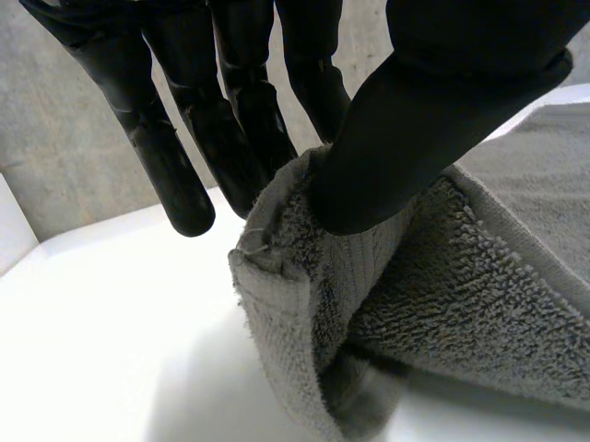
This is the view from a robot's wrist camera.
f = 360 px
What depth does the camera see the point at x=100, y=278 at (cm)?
39.9 cm
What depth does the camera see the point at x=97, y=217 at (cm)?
67.5 cm
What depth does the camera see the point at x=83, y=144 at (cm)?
63.5 cm
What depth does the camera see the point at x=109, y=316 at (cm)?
31.5 cm
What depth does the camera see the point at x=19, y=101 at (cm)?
59.3 cm
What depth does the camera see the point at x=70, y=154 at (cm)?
63.4 cm
